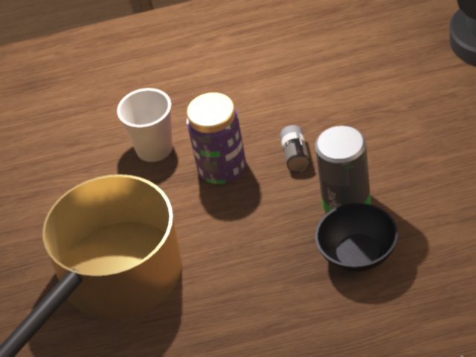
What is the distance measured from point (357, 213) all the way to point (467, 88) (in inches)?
11.78

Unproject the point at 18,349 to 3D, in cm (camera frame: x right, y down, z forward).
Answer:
(-26.1, 20.4, 157.9)

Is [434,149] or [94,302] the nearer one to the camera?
[94,302]

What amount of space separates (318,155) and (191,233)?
0.218 m

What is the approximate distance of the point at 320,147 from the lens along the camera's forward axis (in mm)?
1719

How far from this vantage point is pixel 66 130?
197.7 cm

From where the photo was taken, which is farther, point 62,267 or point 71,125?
point 71,125

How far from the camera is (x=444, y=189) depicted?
5.922 feet

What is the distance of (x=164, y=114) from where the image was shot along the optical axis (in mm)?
1851

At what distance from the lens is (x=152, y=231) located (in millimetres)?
1816

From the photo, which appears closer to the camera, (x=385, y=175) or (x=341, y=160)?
(x=341, y=160)

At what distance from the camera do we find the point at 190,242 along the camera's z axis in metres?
1.799

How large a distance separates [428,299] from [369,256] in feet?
0.333

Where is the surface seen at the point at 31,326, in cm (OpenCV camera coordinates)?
(-24.8, 17.8, 159.7)

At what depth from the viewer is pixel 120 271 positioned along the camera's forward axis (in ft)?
5.438

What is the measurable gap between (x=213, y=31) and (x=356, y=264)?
528 mm

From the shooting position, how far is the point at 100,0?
11.201ft
